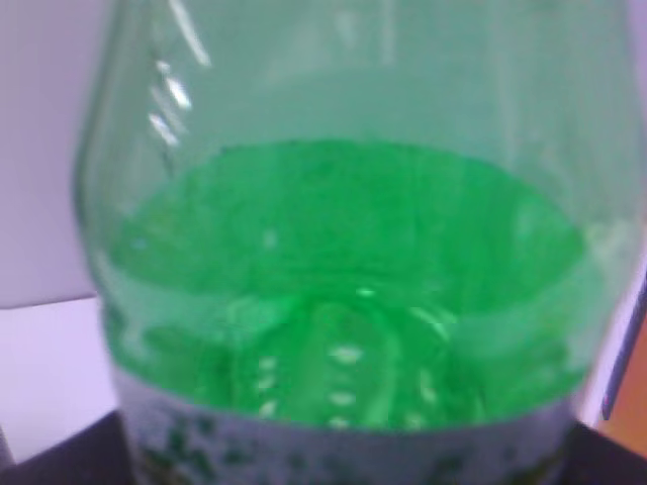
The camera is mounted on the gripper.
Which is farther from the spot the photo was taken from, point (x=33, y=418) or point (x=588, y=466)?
point (x=33, y=418)
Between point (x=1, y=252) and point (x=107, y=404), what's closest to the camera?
point (x=107, y=404)
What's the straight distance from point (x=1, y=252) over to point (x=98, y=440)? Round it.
25 cm
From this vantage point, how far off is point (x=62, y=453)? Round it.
7 cm
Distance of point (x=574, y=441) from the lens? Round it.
7 cm
